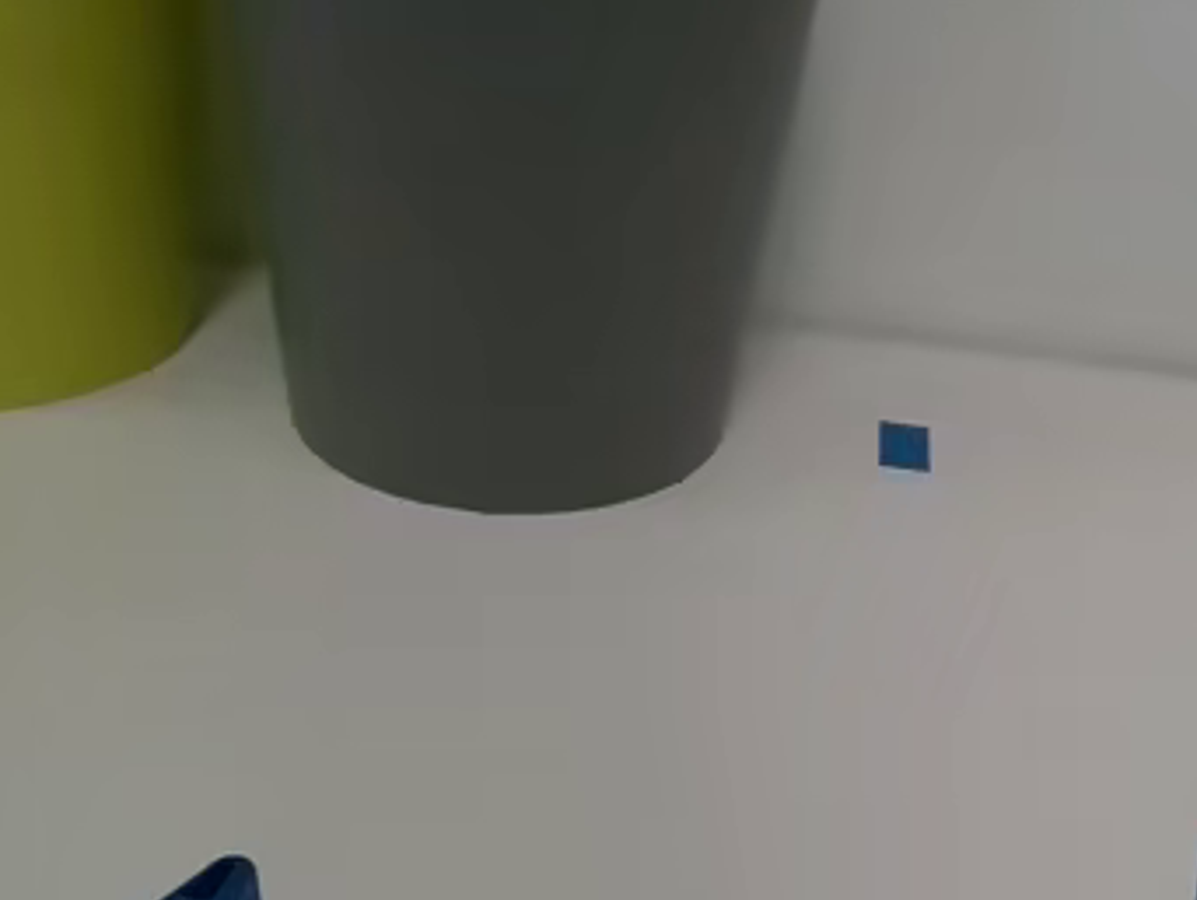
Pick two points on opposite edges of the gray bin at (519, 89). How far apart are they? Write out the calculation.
True span ≈ 16.6 cm
Edges: (234, 83), (777, 145)
Span in pixels = √((777 - 234)² + (145 - 83)²) = 547 px
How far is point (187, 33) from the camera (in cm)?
47.4
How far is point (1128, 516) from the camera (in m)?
0.496
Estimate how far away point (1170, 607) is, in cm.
44.4
